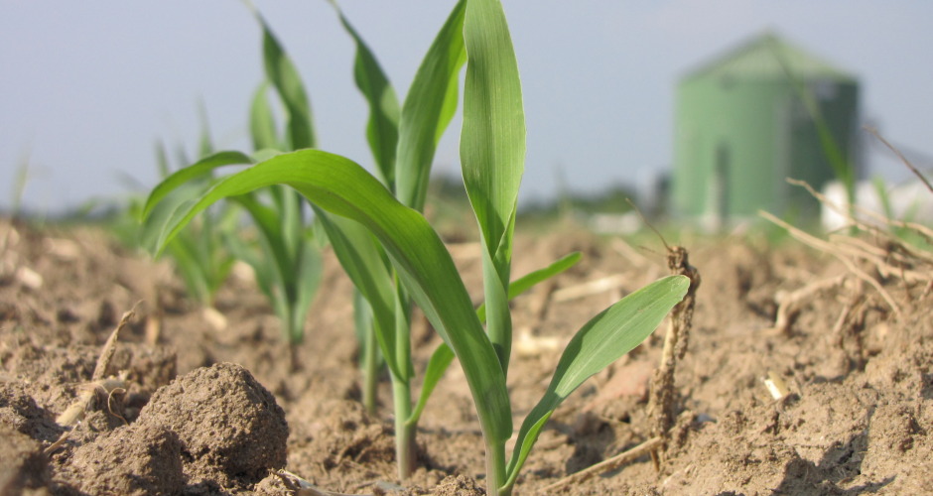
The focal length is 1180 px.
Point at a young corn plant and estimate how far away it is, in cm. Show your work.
Pixel: (265, 206)
Opposite edges: (259, 19), (295, 367)
Span in the image = √((295 − 259)² + (367 − 19)²) = 350 px
Actual span ≈ 19.8 cm
Depth = focal length × actual span / span in the image = 1180 × 19.8 / 350 = 66.8 cm
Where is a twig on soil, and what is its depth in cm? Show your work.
Pixel: (672, 353)
Opposite edges: (654, 466), (686, 250)
Span in the image = √((686 − 654)² + (466 − 250)²) = 218 px
Actual span ≈ 8.6 cm
Depth = focal length × actual span / span in the image = 1180 × 8.6 / 218 = 46.6 cm
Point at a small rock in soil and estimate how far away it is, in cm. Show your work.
Pixel: (221, 425)
Opposite edges: (160, 389), (285, 462)
Span in the image = √((285 − 160)² + (462 − 389)²) = 145 px
Actual span ≈ 5.2 cm
Depth = focal length × actual span / span in the image = 1180 × 5.2 / 145 = 42.3 cm
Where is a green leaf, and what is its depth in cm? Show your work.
Pixel: (402, 251)
Opposite edges: (277, 156), (509, 406)
Span in the image = √((509 − 277)² + (406 − 156)²) = 341 px
Actual span ≈ 11.2 cm
Depth = focal length × actual span / span in the image = 1180 × 11.2 / 341 = 38.8 cm
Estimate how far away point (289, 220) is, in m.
0.66
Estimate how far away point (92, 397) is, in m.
0.44
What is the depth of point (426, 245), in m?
0.39
